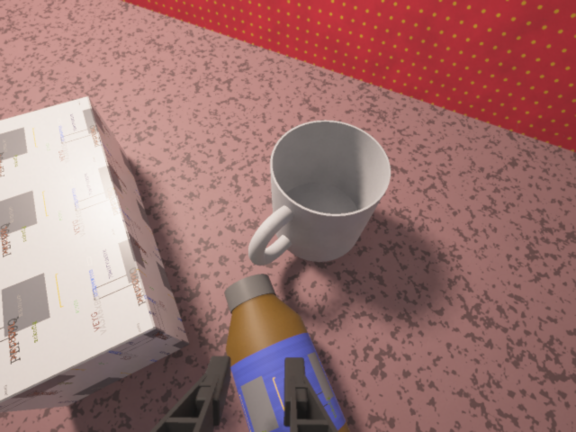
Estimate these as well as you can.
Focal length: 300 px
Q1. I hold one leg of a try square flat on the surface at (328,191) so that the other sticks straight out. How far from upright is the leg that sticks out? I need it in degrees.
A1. 0 degrees.

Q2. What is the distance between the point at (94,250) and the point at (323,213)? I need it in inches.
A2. 4.9 inches.

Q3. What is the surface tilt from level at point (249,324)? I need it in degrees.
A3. 32 degrees.

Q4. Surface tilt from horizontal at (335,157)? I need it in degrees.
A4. 89 degrees.

